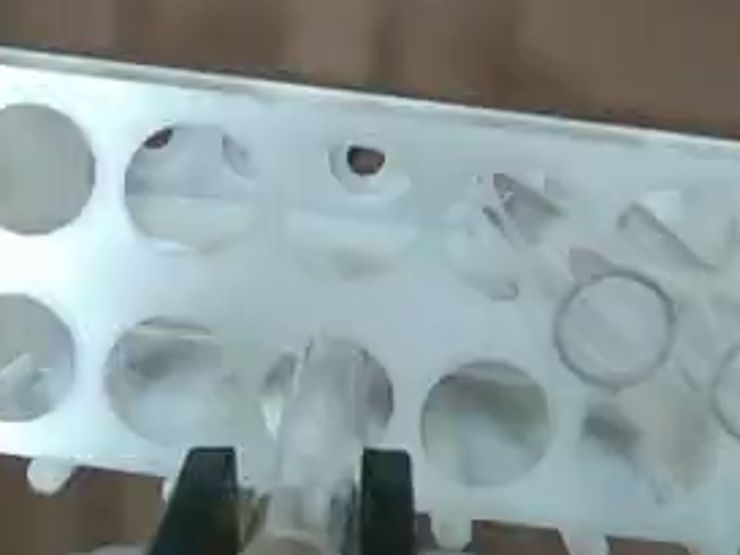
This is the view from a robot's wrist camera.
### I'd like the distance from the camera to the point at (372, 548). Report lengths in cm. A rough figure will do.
12

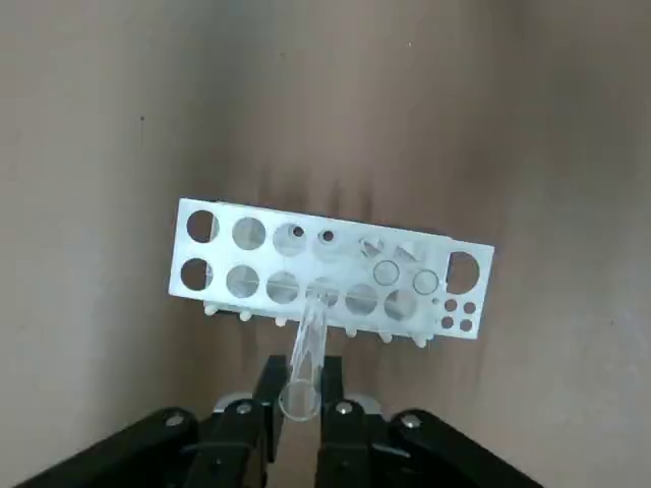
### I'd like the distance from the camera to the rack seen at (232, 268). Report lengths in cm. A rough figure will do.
27

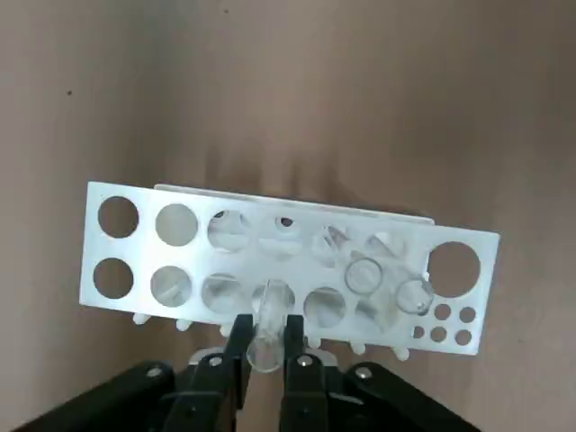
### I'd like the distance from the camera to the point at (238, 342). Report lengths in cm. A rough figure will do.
13

